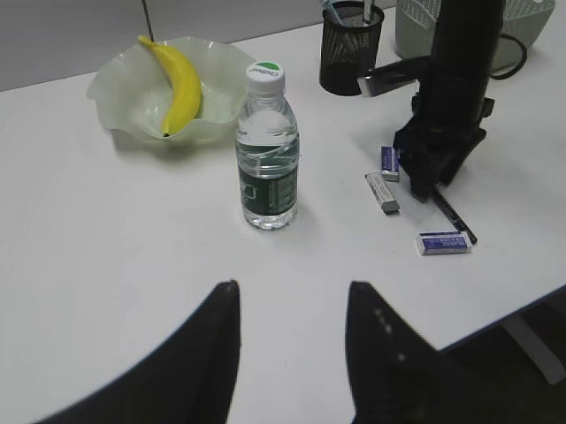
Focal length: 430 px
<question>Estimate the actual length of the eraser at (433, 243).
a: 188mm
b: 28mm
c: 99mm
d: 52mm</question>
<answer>d</answer>
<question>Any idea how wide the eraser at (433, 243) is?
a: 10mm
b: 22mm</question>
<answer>b</answer>
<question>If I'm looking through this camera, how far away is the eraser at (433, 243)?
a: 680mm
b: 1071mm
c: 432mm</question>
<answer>c</answer>
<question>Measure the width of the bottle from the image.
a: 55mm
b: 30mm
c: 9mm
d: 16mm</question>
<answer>a</answer>
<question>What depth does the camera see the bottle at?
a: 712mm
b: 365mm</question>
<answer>b</answer>
